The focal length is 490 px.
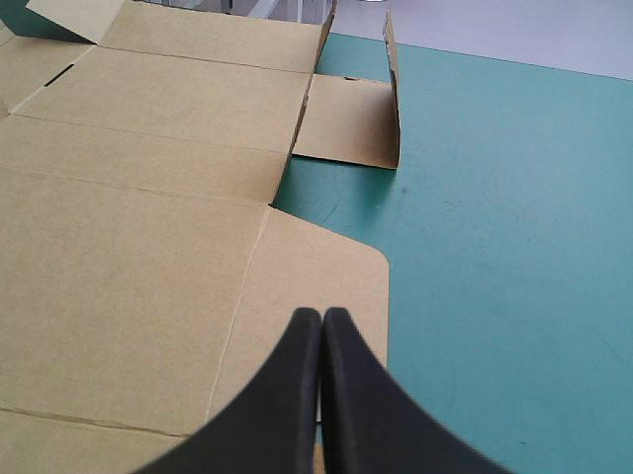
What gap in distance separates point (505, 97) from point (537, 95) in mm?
44

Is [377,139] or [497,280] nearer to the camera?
[497,280]

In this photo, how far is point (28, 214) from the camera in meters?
0.376

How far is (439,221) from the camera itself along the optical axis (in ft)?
1.348

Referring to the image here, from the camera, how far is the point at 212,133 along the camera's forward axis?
1.585 ft

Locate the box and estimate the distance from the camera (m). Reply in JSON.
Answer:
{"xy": [129, 247], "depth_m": 0.359}

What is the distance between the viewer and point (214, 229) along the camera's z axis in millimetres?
381

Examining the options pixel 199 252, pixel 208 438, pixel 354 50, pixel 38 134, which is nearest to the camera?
pixel 208 438

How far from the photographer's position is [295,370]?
0.088 metres

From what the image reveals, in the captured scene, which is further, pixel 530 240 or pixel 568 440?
pixel 530 240

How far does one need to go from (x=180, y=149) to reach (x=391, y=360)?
0.908ft

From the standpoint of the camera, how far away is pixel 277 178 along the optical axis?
438mm

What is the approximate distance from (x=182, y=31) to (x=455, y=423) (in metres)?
0.591

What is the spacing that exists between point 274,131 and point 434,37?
453 mm

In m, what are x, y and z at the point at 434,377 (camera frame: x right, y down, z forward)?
(0.073, 0.100, 0.298)

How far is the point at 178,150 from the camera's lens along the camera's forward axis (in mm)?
457

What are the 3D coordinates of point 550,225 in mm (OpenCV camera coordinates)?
(200, 10, 418)

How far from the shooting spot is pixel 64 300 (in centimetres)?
31.9
